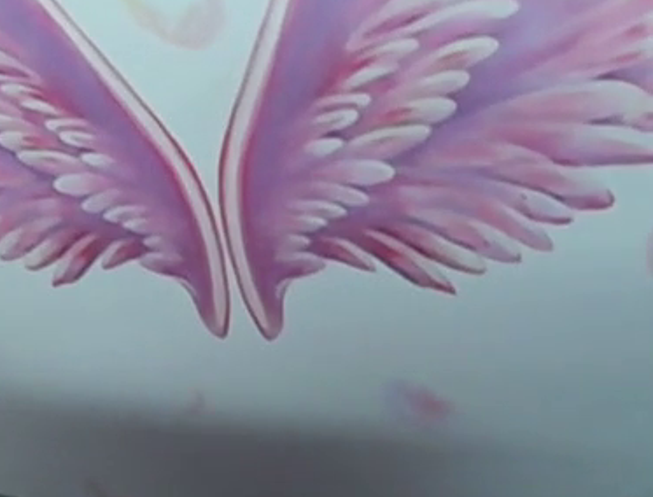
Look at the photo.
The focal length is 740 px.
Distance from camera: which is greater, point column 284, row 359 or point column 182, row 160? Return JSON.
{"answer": "point column 284, row 359"}
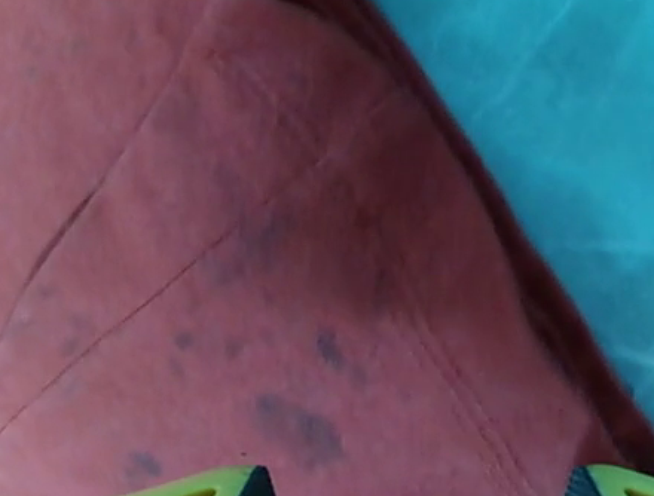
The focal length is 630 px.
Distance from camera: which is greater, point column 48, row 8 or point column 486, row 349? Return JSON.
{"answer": "point column 48, row 8"}
